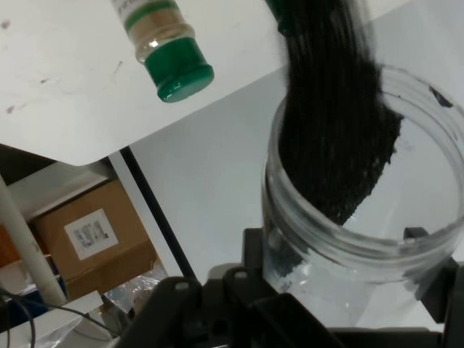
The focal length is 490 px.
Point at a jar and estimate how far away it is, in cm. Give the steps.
Location: (158, 30)
Edges: (135, 52), (190, 26)
Size in pixels = sqrt((190 - 135)^2 + (52 - 26)^2) = 61 px
Actual size: about 3.5 cm
Depth = focal length * actual size / size in pixels = 490 * 3.5 / 61 = 28.1 cm
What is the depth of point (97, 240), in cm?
121.1
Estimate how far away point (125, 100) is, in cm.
54.7
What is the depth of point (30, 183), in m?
1.05
